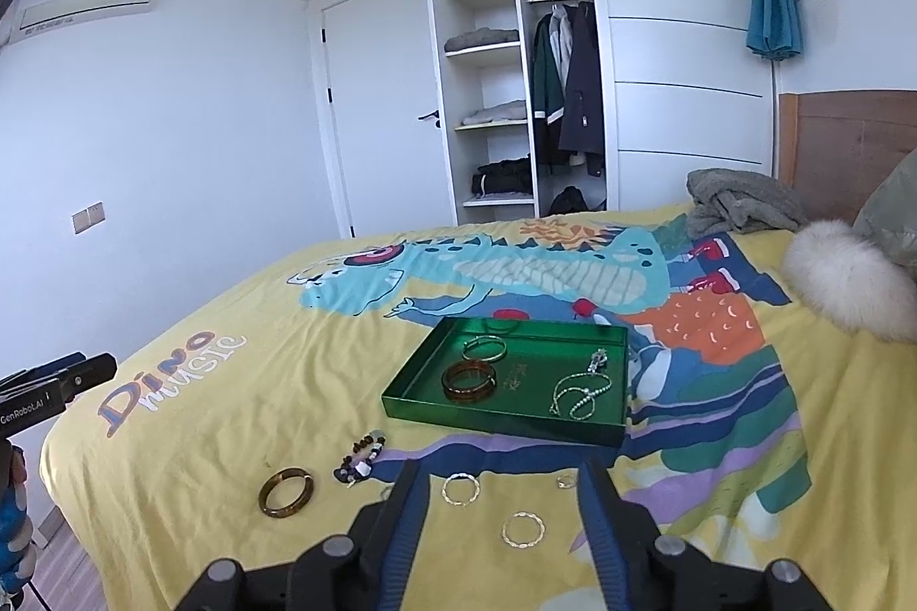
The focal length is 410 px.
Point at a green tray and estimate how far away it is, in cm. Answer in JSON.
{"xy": [404, 405], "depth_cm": 49.4}
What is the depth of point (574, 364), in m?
0.579
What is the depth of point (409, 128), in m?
2.151
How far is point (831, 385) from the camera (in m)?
0.323
